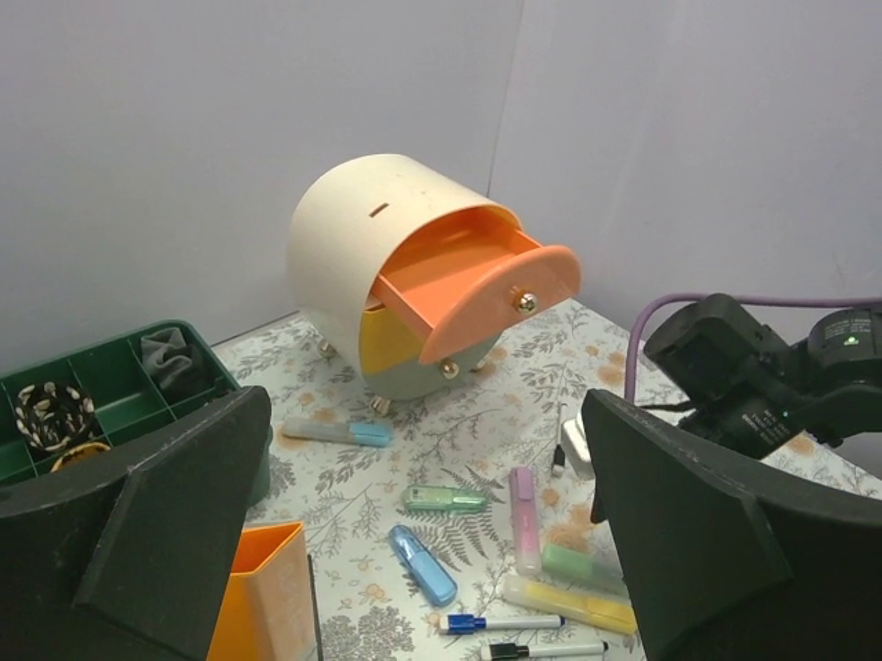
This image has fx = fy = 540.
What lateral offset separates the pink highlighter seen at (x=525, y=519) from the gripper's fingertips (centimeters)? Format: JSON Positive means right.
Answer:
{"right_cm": 9.6}
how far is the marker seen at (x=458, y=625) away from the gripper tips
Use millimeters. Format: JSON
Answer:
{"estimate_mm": 382}
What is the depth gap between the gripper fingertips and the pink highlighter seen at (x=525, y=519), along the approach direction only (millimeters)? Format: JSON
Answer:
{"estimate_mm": 123}
